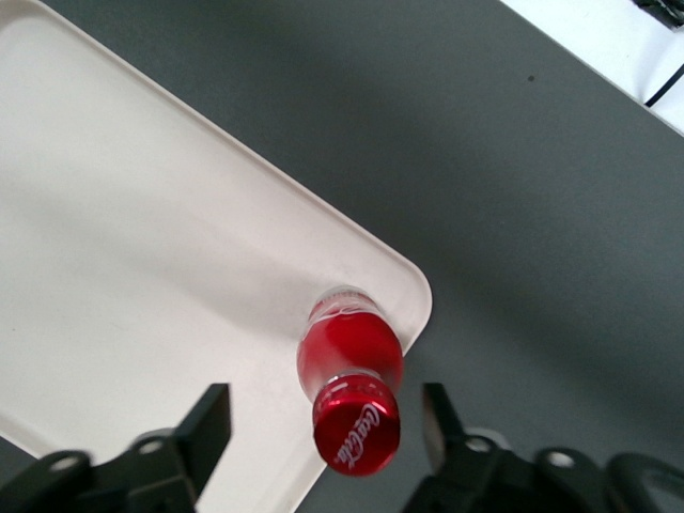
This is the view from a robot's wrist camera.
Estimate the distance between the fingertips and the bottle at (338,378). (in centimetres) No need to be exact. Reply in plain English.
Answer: The bottle at (338,378) lies roughly 2cm from the fingertips.
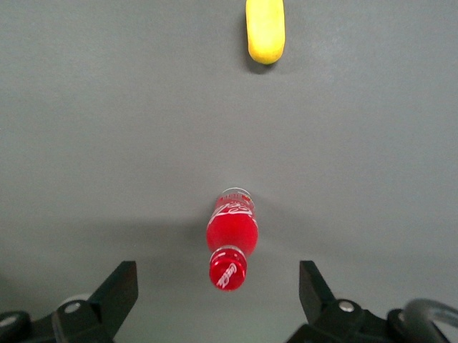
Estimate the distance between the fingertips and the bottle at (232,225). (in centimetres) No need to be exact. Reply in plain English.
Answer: The bottle at (232,225) lies roughly 10cm from the fingertips.
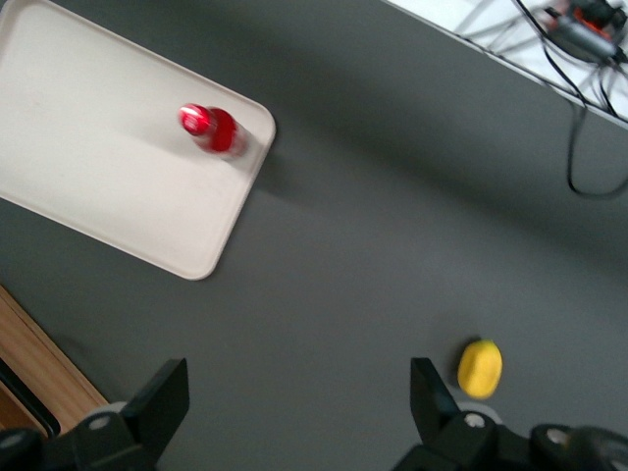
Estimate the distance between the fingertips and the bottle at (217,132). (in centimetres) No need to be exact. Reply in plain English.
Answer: The bottle at (217,132) lies roughly 31cm from the fingertips.
